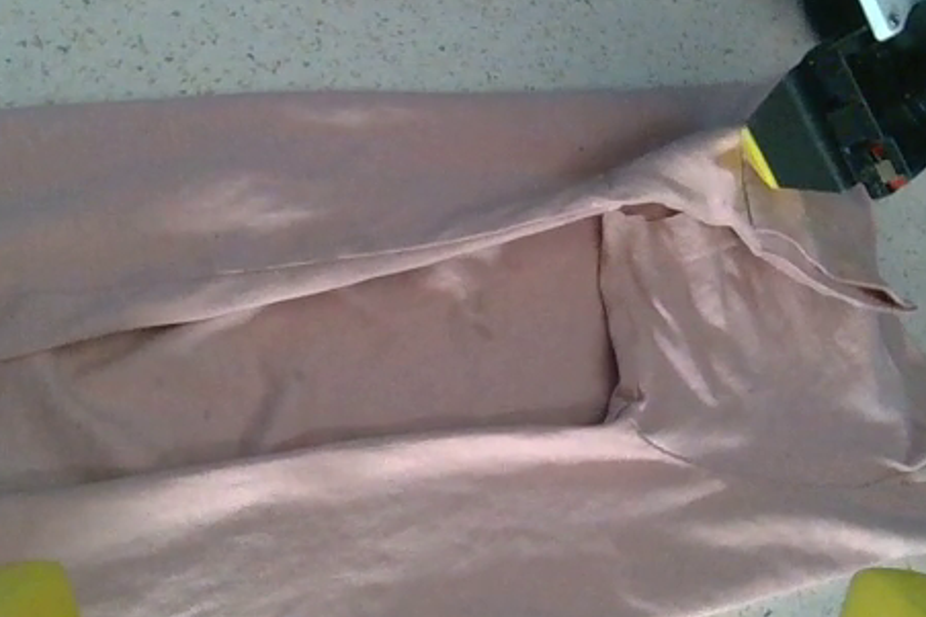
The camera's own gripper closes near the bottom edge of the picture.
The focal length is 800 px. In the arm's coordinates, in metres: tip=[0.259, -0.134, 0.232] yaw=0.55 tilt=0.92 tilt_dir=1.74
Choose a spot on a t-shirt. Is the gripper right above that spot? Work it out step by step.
T-shirt: pixel (302, 439)
Spot straight below the gripper: (187, 607)
Offset right in the picture: about 0.036 m
Offset up in the picture: about 0.063 m
Picture right, in the arm's axes = (cos(yaw), sin(yaw)) = (cos(0.55), sin(0.55)) = (0.853, 0.523)
Picture up, in the arm's axes = (-sin(yaw), cos(yaw)) = (-0.523, 0.853)
Move = offset right * picture right + offset up * picture up = 0.036 * (0.853, 0.523) + 0.063 * (-0.523, 0.853) = (-0.002, 0.073) m
Target = tip + move = (0.259, -0.134) + (-0.002, 0.073) = (0.257, -0.061) m
Length of the move = sqrt((-0.002)^2 + 0.073^2) = 0.073 m
Lined up (within 0.02 m)? 0.073 >= 0.02, so no
